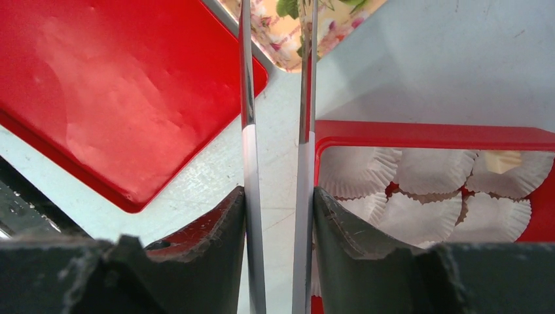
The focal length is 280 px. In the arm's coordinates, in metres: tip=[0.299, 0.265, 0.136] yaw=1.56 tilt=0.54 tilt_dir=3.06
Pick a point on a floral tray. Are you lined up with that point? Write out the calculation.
Floral tray: pixel (343, 13)
Going straight down, the gripper lands at: (274, 130)
Offset right in the picture ≈ 0.059 m
Offset up in the picture ≈ 0.101 m
Picture right, in the arm's axes = (cos(yaw), sin(yaw)) = (cos(1.56), sin(1.56)) = (0.011, 1.000)
Picture up, in the arm's axes = (-sin(yaw), cos(yaw)) = (-1.000, 0.011)
Move = offset right × picture right + offset up × picture up = 0.059 × (0.011, 1.000) + 0.101 × (-1.000, 0.011) = (-0.100, 0.060) m
Goal = tip + move = (0.299, 0.265) + (-0.100, 0.060) = (0.199, 0.325) m
Distance to move = √((-0.100)² + 0.060²) = 0.117 m
Lined up (within 0.02 m)? 0.117 ≥ 0.02, so no
